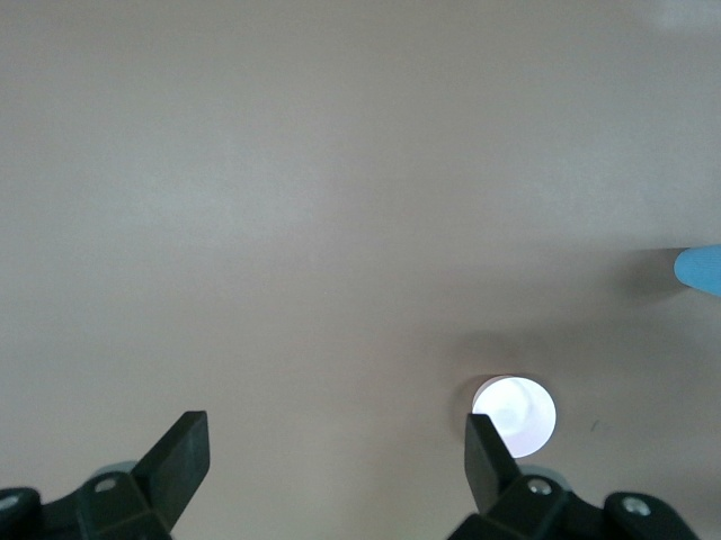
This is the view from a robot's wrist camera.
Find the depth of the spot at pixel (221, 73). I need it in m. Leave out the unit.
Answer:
0.613
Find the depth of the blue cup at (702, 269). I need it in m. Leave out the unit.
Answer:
0.566
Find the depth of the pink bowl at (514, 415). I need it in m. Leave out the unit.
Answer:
0.661
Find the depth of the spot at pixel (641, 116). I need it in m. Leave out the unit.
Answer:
0.612
